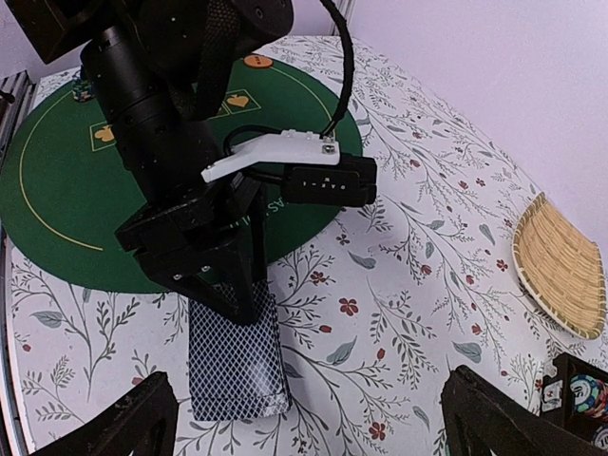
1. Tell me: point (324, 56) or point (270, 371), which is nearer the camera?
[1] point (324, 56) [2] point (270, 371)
[2] point (270, 371)
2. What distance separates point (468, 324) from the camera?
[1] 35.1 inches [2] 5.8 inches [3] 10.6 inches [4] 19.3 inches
[3] 10.6 inches
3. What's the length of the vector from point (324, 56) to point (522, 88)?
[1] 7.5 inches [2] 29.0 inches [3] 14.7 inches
[3] 14.7 inches
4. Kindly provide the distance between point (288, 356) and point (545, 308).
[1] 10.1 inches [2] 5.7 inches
[1] 10.1 inches
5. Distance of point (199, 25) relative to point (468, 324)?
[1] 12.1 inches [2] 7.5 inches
[1] 12.1 inches
